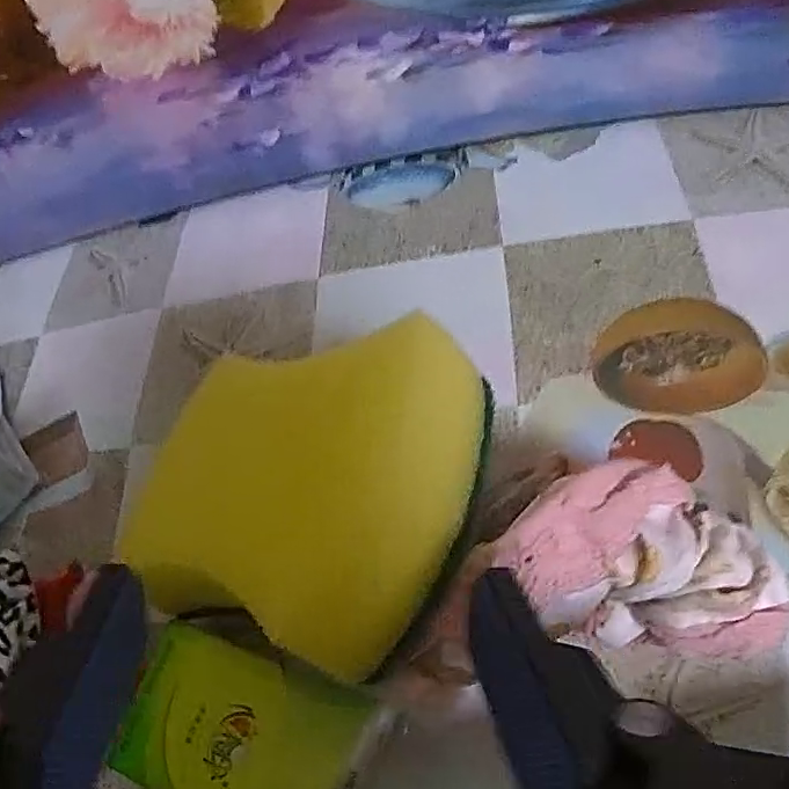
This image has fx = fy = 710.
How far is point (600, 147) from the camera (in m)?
0.24
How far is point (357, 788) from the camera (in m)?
0.15
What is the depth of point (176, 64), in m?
0.26
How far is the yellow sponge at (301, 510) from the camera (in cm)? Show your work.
True size ≈ 6.7 cm
Edges: (258, 623), (370, 335)
Apparent size = sqrt((370 - 258)^2 + (623 - 335)^2) = 309 px
Distance = focal length * true size / apparent size = 710 * 6.7 / 309 = 15.4 cm
